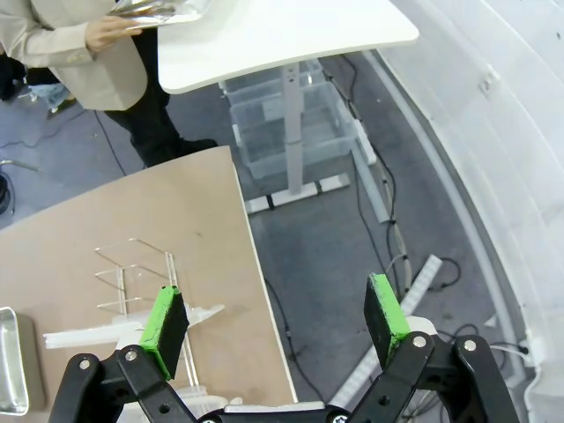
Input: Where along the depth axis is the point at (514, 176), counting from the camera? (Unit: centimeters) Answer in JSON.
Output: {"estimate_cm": 105.7}
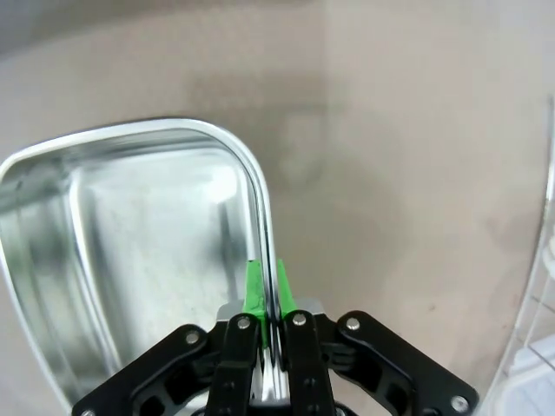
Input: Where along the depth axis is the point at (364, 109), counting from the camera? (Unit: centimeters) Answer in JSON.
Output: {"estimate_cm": 14.9}
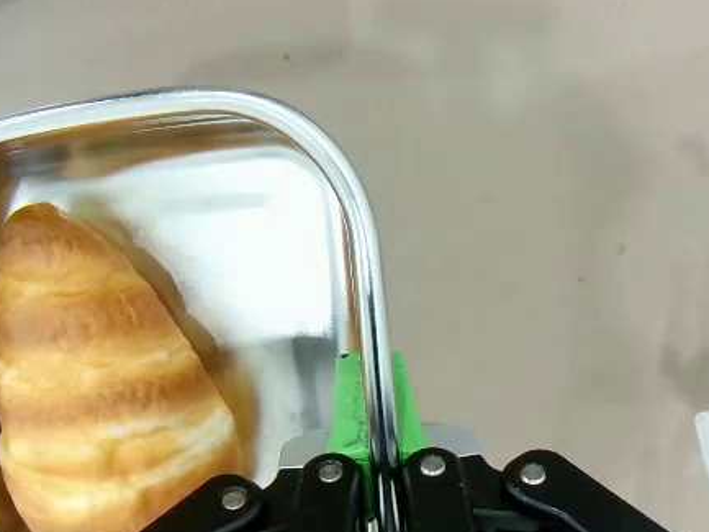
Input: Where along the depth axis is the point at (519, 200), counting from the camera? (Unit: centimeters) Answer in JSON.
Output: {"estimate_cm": 28.3}
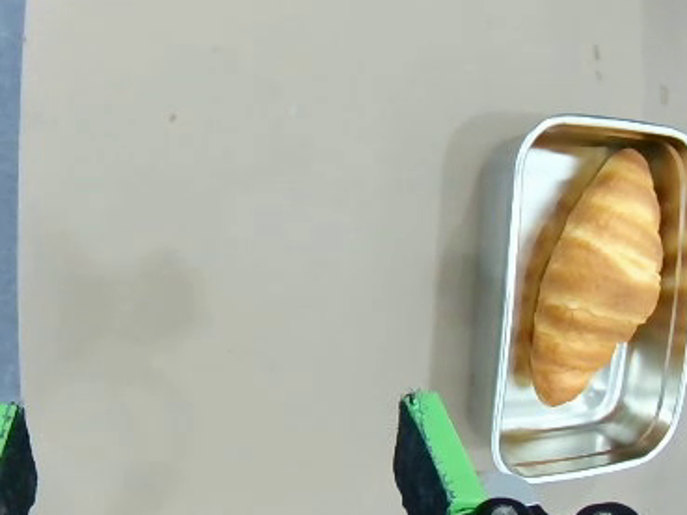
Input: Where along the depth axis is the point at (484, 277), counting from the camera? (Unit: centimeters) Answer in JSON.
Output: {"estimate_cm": 36.7}
